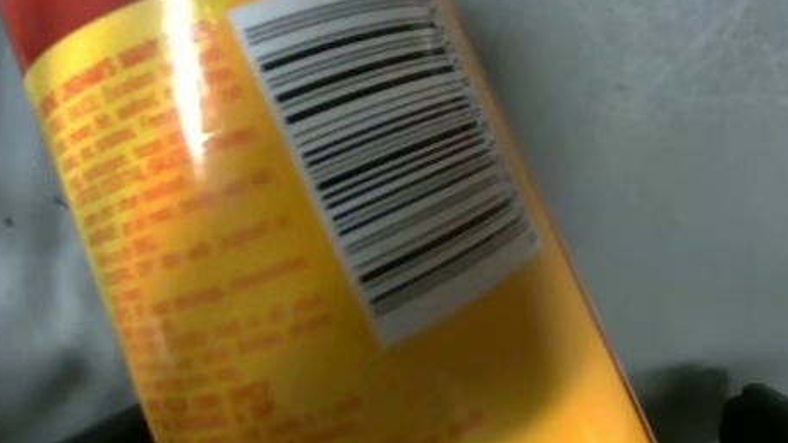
to point at the barcode at x=394, y=186 how must the gripper move in left right and up down
(Unit: centimeters) Roughly is fine. Tell me briefly.
Shift it 1 cm left and 5 cm up.
